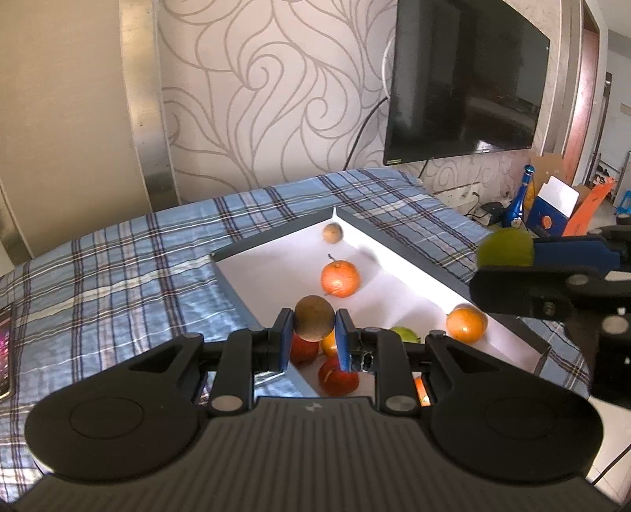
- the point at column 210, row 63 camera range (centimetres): 42.2
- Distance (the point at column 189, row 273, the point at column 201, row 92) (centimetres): 33.6
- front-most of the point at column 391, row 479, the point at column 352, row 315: point at column 391, row 479
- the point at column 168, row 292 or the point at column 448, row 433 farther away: point at column 168, row 292
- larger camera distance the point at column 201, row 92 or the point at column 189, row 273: point at column 201, row 92
